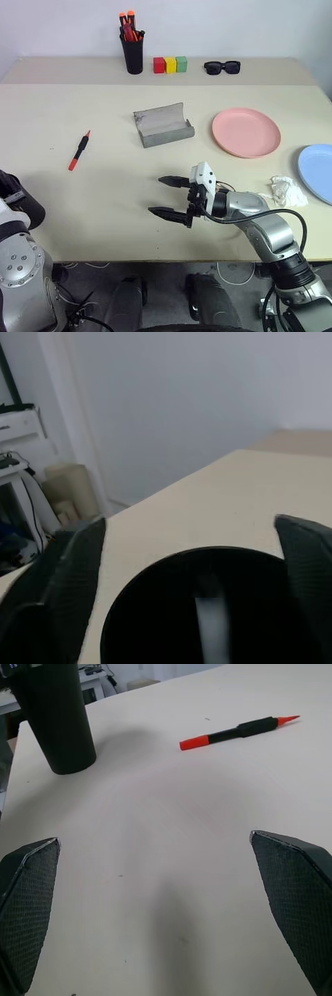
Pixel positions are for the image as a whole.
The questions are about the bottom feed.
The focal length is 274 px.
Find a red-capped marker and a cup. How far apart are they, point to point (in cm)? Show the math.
Red-capped marker: at (238, 732), depth ≈ 30.8 cm
Cup: at (54, 715), depth ≈ 28.9 cm
Gap in the image plane ≈ 20.3 cm
Depth gap = 30.8 - 28.9 = 1.9 cm
Straight-line distance = √(gap in the image plane² + depth gap²) = √(20.3² + 1.9²) = 20.4 cm
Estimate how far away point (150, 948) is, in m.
0.14
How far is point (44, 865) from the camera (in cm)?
8.4
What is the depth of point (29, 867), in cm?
7.2
